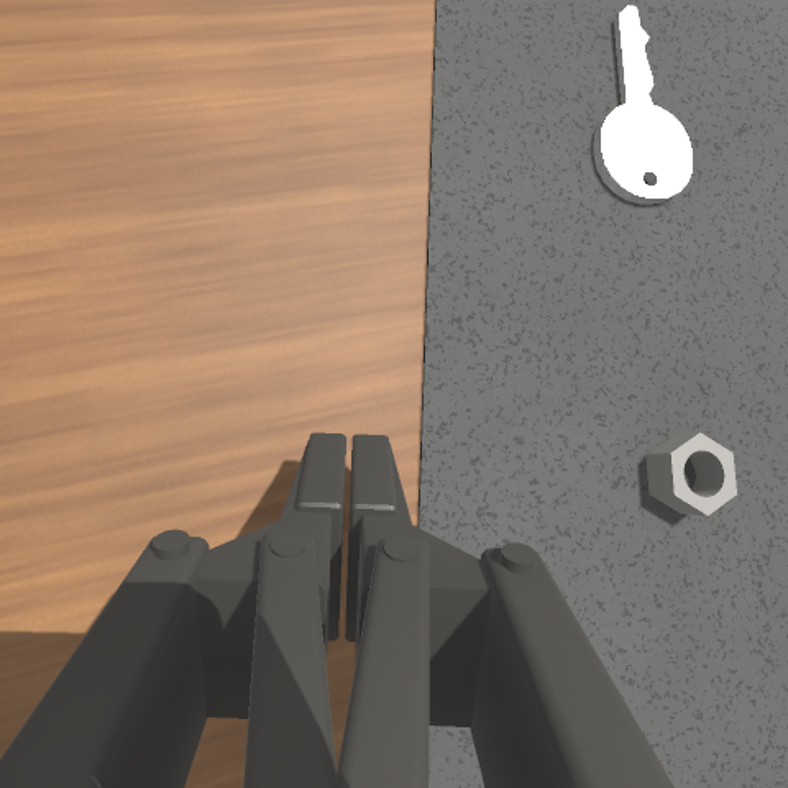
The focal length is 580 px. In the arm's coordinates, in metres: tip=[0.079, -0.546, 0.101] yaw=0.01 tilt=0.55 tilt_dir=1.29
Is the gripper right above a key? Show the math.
Key: at (641, 128)
Where the gripper would land: (340, 492)
Error right in the picture ~ 0.072 m
Error up in the picture ~ 0.093 m
Picture right, in the arm's axes = (cos(yaw), sin(yaw)) = (cos(0.01), sin(0.01)) = (1.000, 0.010)
Picture up, in the arm's axes = (-sin(yaw), cos(yaw)) = (-0.010, 1.000)
Move = error right * picture right + error up * picture up = 0.072 * (1.000, 0.010) + 0.093 * (-0.010, 1.000) = (0.071, 0.094) m
Target = tip + move = (0.079, -0.546) + (0.071, 0.094) = (0.150, -0.452) m
Length of the move = sqrt(0.071**2 + 0.094**2) = 0.118 m
Lined up (within 0.02 m)? 0.118 >= 0.02, so no
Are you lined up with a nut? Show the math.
Nut: at (706, 470)
Where the gripper would land: (340, 492)
Error right in the picture ~ 0.085 m
Error up in the picture ~ 0.008 m
Picture right, in the arm's axes = (cos(yaw), sin(yaw)) = (cos(0.01), sin(0.01)) = (1.000, 0.010)
Picture up, in the arm's axes = (-sin(yaw), cos(yaw)) = (-0.010, 1.000)
Move = error right * picture right + error up * picture up = 0.085 * (1.000, 0.010) + 0.008 * (-0.010, 1.000) = (0.085, 0.009) m
Target = tip + move = (0.079, -0.546) + (0.085, 0.009) = (0.164, -0.537) m
Length of the move = sqrt(0.085**2 + 0.009**2) = 0.085 m
Lined up (within 0.02 m)? 0.085 >= 0.02, so no
